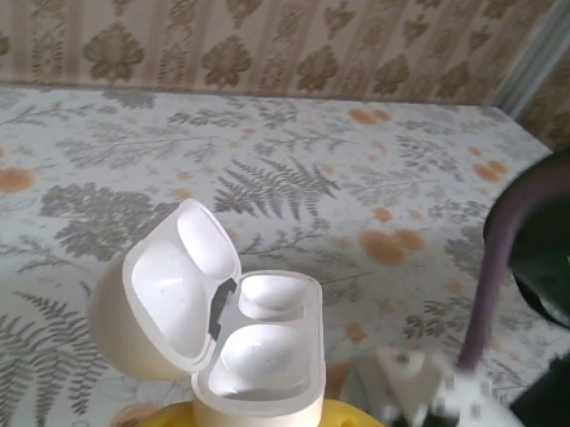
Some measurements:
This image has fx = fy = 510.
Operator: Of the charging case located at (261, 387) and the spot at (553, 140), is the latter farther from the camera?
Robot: Yes.
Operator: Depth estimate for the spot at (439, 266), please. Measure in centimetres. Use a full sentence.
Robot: The camera sees the spot at (439, 266) at a depth of 50.2 cm.
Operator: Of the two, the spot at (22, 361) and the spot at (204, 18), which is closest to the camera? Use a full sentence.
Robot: In the depth comparison of the spot at (22, 361) and the spot at (204, 18), the closer one is the spot at (22, 361).
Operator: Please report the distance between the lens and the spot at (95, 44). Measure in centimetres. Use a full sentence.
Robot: The spot at (95, 44) appears at a camera distance of 54.9 cm.
